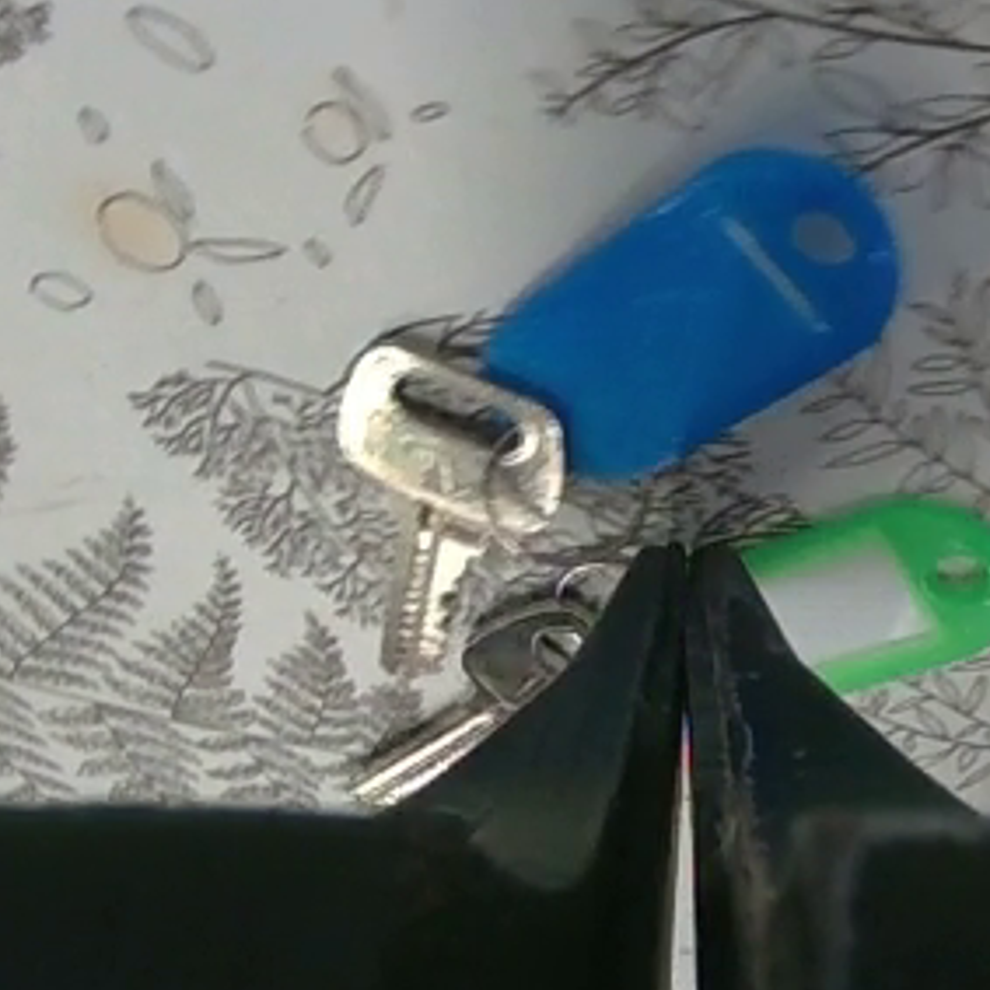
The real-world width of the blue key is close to 2.2 centimeters.
